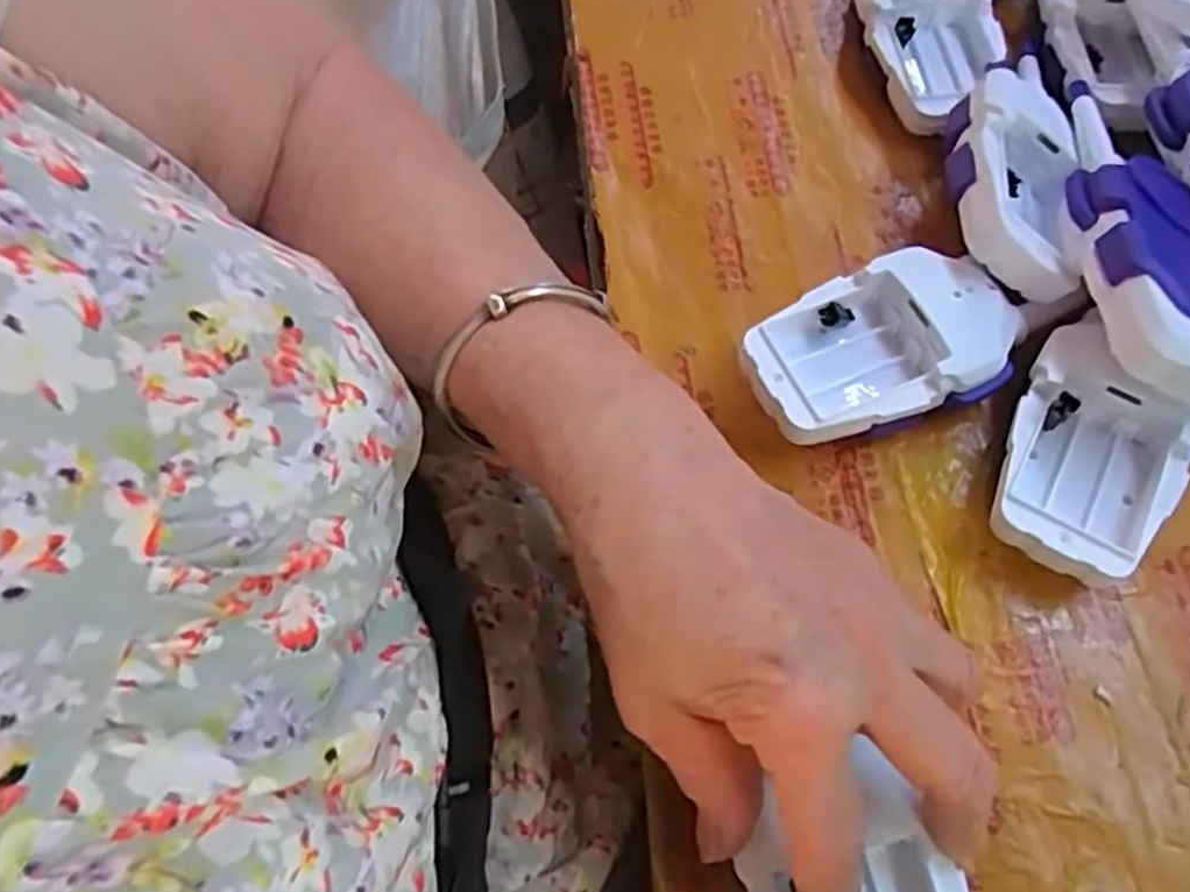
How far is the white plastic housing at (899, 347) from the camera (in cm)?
33.6
